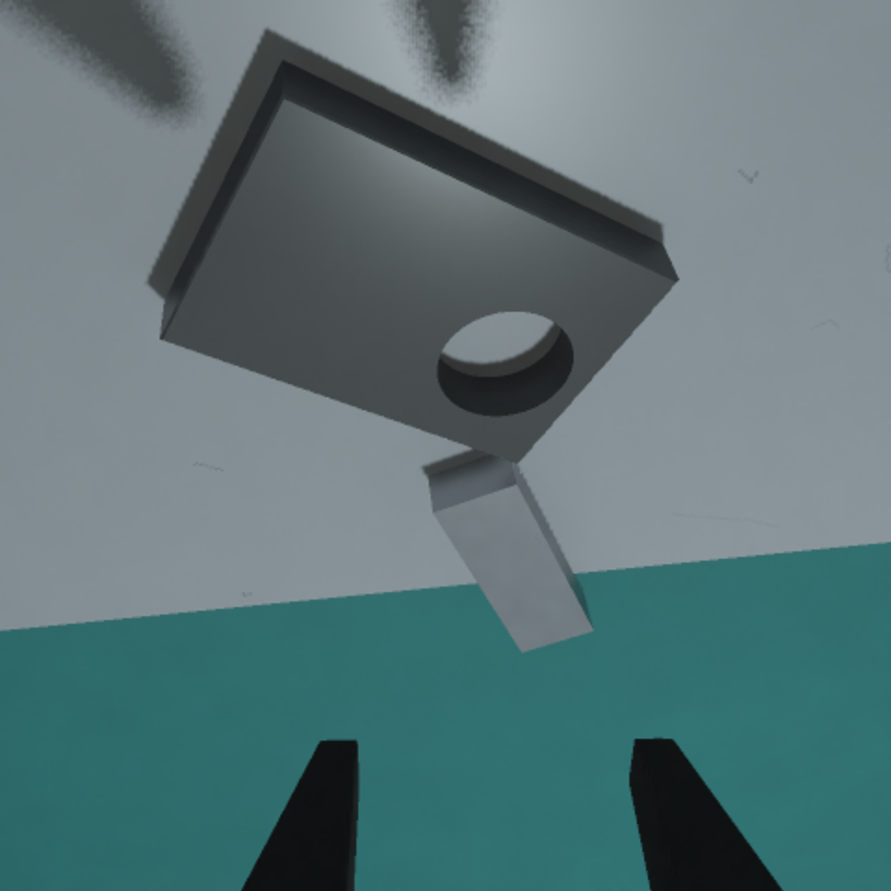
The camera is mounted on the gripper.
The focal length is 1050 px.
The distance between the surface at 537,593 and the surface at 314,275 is 5 in.
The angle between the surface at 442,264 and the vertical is 90°.
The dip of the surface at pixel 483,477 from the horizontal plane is 90°.
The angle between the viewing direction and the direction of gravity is 46°.
